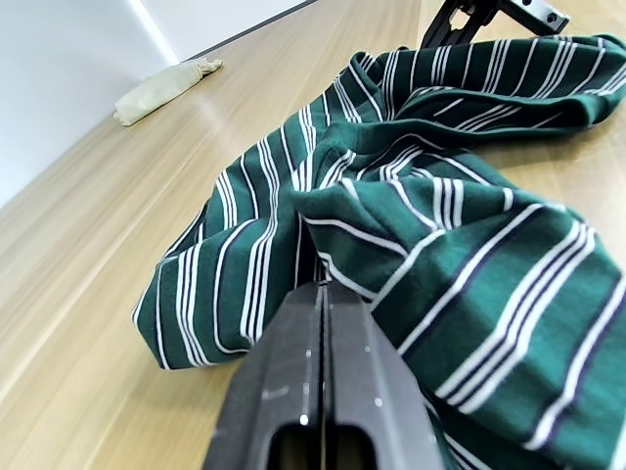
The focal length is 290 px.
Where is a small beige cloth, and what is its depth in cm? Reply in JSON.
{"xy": [166, 80], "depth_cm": 55.8}
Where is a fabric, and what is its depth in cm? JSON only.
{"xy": [440, 245], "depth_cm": 7.3}
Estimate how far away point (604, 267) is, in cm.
7.1
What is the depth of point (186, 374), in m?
0.16
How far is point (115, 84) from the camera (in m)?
0.69
